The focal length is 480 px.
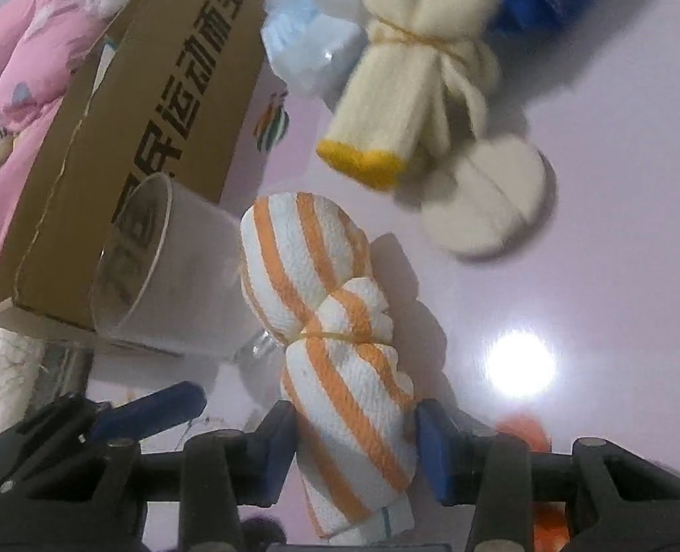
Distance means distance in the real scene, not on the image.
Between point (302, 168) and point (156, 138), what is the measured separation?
0.100 m

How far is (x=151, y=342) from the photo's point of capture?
20.0 cm

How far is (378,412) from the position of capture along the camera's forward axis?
0.122m

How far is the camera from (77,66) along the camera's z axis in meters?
0.656

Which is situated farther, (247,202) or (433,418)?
(247,202)

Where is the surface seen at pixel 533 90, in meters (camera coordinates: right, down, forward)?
(0.079, -0.077, 0.182)

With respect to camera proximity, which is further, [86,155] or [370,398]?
[86,155]

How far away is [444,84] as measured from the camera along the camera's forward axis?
0.176 meters

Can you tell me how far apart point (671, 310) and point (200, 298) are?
17.1 centimetres

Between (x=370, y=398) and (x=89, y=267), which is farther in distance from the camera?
(x=89, y=267)

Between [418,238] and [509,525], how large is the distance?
5.74 inches

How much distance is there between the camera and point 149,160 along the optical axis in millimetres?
284

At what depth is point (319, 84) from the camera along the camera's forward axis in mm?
244

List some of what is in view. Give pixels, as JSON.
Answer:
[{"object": "rubber band", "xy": [338, 337]}]

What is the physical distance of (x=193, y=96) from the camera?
1.022 ft

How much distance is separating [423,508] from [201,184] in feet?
0.808

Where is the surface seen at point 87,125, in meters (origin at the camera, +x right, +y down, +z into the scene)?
(-0.147, -0.088, 0.250)

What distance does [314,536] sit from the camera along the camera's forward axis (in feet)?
0.596
